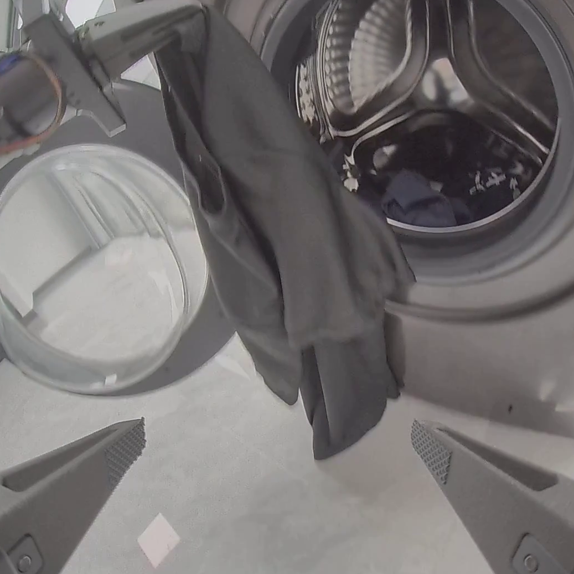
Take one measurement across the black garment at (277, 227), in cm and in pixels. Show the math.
Actual span ≈ 11.8 cm
Endpoints: (209, 266), (344, 189)
Apparent span = √((344 − 209)² + (266 − 189)²) = 155 px
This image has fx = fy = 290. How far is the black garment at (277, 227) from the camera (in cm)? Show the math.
Depth = focal length × actual span / apparent span = 290 × 11.8 / 155 = 22.1 cm
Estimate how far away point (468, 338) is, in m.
0.328
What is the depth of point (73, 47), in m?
0.101
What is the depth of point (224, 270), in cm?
22.6
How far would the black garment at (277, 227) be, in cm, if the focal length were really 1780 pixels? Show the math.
Depth = focal length × actual span / apparent span = 1780 × 11.8 / 155 = 135.5 cm
